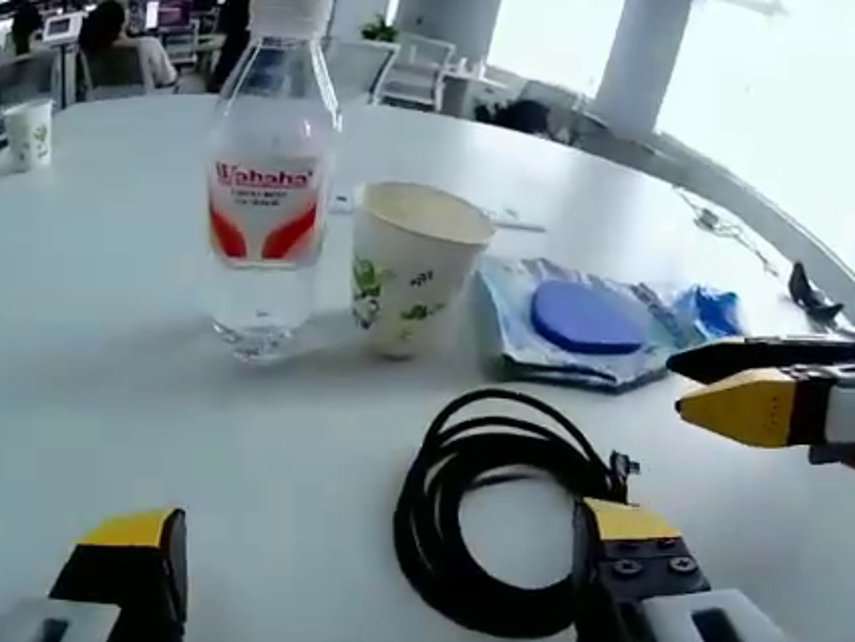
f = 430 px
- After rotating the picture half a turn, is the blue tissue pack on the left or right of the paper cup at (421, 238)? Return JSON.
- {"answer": "left"}
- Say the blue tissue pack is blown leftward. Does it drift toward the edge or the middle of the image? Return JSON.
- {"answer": "the middle"}
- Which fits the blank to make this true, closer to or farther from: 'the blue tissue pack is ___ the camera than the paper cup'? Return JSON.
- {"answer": "farther from"}
